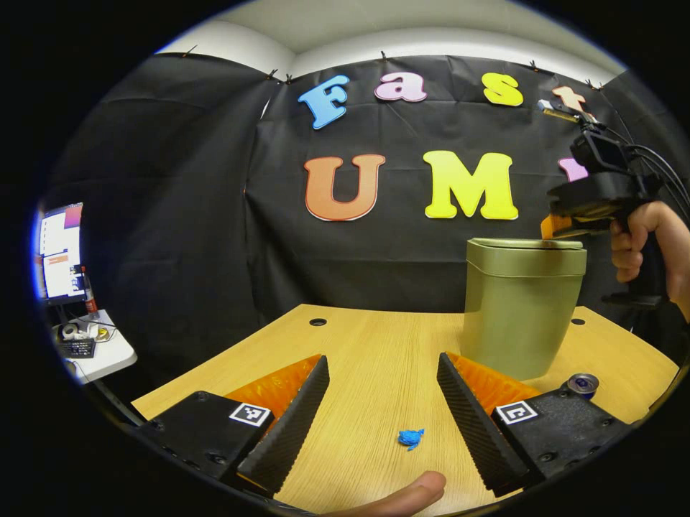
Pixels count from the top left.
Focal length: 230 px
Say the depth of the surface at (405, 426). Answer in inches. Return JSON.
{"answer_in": 9.6}
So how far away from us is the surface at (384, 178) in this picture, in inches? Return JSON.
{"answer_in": 32.1}
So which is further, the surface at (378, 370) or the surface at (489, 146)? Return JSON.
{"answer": "surface at (489, 146)"}
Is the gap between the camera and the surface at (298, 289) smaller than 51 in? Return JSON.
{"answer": true}
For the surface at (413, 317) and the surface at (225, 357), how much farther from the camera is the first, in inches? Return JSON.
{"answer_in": 8.7}
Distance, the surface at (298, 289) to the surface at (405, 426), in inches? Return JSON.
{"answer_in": 29.3}
